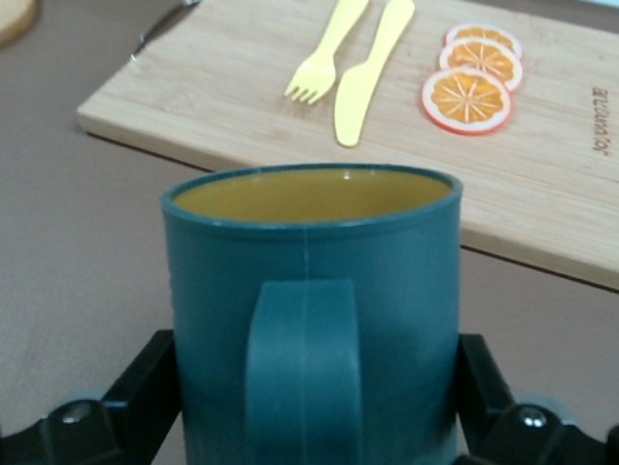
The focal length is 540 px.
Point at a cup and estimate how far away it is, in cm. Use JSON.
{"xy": [316, 272], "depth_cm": 10.8}
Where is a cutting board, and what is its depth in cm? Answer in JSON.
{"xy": [552, 203], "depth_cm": 29.0}
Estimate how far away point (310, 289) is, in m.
0.106
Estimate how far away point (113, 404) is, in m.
0.115
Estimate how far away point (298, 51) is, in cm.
37.1
